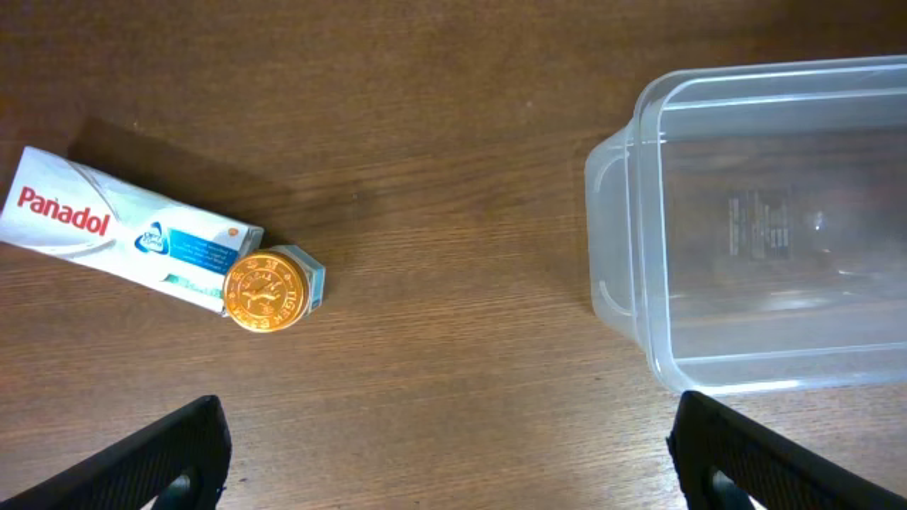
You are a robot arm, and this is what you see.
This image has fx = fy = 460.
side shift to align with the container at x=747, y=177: 18.3 centimeters to the right
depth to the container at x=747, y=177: 28.6 centimeters
